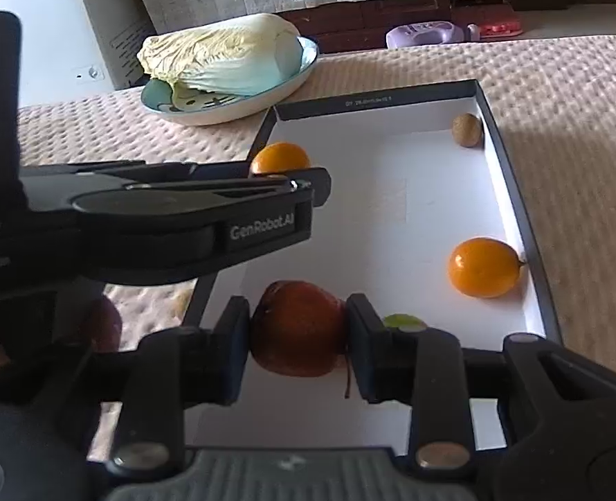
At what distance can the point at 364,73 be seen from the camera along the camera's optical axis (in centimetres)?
53.1

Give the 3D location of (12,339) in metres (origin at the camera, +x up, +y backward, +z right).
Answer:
(-0.032, -0.146, -0.095)

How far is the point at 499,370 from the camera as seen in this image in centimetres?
8.7

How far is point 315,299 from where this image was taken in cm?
12.6

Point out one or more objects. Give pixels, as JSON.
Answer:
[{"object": "small green fruit", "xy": [403, 321]}, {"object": "held orange", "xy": [279, 158]}]

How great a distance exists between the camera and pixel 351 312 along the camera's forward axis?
0.122 metres

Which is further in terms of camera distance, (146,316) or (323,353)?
(146,316)

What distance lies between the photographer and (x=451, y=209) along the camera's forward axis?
1.096 feet

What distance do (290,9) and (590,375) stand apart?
189.7 centimetres

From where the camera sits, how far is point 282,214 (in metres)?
0.172

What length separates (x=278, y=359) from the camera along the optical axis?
0.400 ft

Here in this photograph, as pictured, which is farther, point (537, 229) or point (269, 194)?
point (537, 229)

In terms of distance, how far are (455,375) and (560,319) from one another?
204mm

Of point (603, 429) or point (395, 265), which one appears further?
point (395, 265)

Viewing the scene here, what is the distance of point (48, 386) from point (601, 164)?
379 millimetres

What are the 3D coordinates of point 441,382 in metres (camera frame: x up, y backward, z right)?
(-0.021, -0.079, 0.021)

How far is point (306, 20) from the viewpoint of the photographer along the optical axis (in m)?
1.764

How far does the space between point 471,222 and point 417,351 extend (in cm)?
24.2
